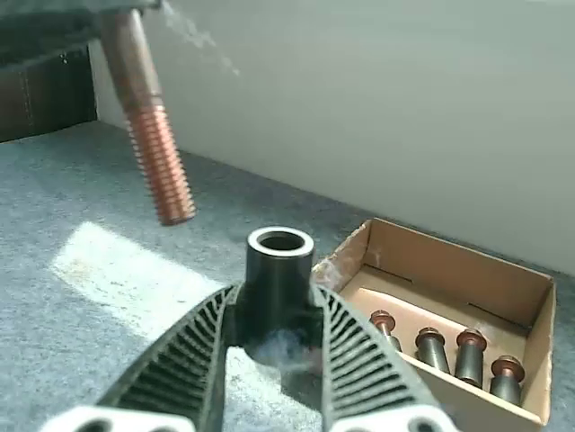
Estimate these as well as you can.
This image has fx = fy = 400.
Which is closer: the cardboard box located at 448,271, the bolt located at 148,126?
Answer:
the bolt
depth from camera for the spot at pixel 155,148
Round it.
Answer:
roughly 10 cm
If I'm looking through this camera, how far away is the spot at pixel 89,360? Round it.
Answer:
roughly 27 cm
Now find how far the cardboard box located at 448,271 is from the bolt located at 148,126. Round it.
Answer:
roughly 31 cm
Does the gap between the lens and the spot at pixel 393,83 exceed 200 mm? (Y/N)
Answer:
Y
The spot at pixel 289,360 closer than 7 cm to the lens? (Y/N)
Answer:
N
